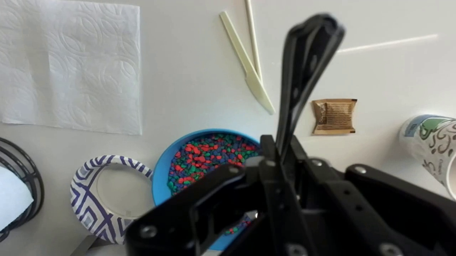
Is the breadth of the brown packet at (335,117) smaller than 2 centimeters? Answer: Nope.
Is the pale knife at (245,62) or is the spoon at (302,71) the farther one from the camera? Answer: The pale knife.
